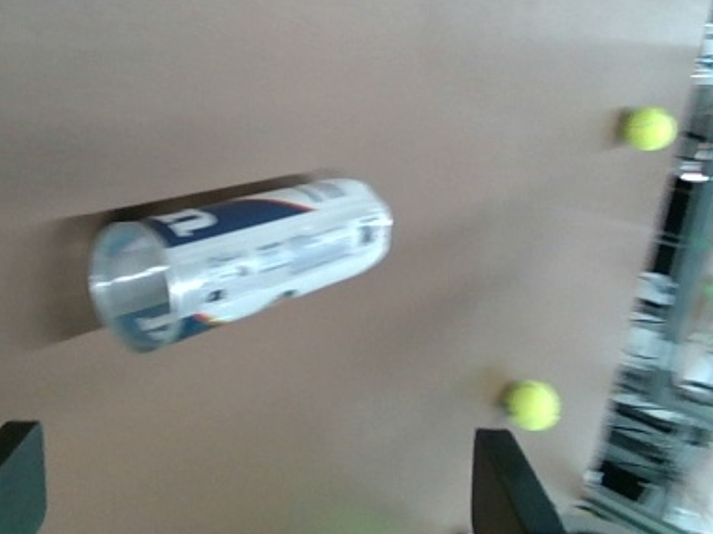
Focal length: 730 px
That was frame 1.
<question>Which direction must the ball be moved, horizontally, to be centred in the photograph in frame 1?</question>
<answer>left</answer>
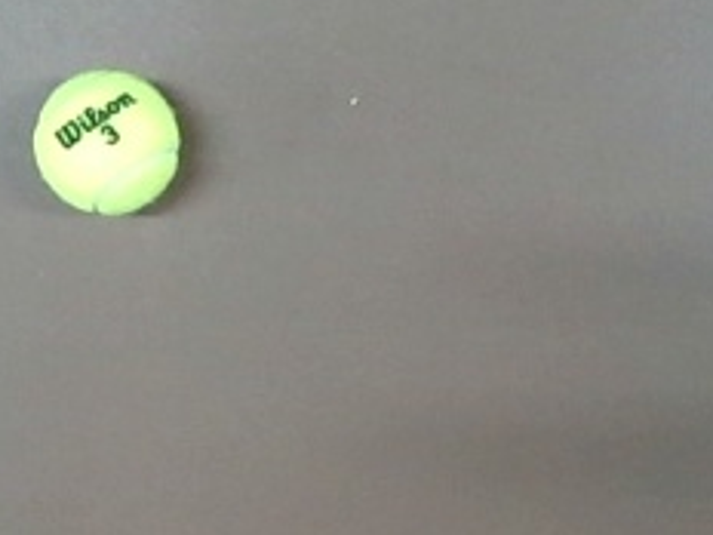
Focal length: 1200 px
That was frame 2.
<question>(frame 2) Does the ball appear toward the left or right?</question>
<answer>left</answer>
